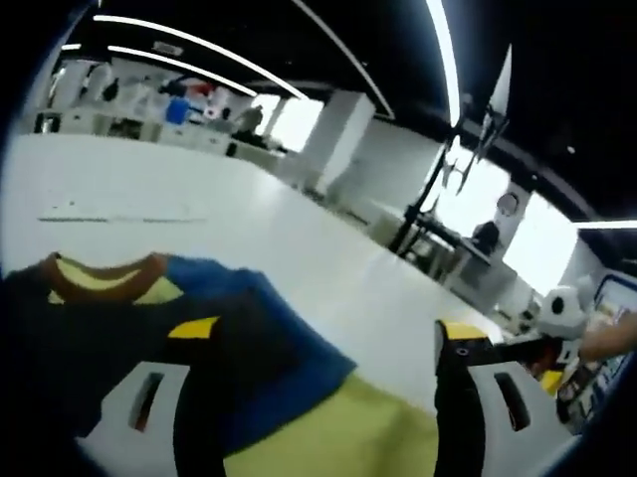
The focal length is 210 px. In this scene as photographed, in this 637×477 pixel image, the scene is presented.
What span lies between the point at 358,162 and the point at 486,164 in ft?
9.48

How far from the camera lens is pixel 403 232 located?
81.1 cm

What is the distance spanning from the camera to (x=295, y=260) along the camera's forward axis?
301 mm

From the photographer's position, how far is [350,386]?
0.432 feet

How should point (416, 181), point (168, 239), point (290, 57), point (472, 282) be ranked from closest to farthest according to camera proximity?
point (168, 239) → point (472, 282) → point (290, 57) → point (416, 181)

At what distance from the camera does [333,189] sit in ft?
13.48

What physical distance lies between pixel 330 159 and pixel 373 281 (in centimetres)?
381.9

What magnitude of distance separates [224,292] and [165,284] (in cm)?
5.5

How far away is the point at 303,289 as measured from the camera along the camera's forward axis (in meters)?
0.25

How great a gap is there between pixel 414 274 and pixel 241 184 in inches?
20.28

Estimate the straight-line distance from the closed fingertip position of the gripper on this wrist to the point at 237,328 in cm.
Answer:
7.4

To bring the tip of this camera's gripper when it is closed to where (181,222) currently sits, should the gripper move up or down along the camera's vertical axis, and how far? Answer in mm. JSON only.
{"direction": "up", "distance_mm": 66}

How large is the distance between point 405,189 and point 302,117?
3.03 m

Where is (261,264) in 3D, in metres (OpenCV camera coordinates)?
(-0.082, 0.039, 0.253)

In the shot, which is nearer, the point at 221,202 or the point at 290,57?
the point at 221,202

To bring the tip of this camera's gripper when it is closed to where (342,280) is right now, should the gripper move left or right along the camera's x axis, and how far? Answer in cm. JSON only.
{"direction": "right", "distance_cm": 2.7}

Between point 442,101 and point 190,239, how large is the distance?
3958 mm

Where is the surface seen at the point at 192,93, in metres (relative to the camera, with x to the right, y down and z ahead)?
(-3.523, -3.657, 3.793)

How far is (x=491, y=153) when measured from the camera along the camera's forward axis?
3193 mm

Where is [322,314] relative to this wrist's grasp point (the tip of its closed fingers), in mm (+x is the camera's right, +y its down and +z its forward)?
(-2, 38, 94)

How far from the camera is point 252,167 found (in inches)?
33.56

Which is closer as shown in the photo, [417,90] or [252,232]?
[252,232]

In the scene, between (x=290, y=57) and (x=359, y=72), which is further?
(x=290, y=57)

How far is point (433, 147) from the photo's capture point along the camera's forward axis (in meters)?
3.94

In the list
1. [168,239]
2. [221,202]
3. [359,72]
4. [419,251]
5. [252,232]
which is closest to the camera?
[168,239]

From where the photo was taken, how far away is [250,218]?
36.4cm

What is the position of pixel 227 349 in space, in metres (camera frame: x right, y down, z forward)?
(-0.071, 0.083, 0.122)
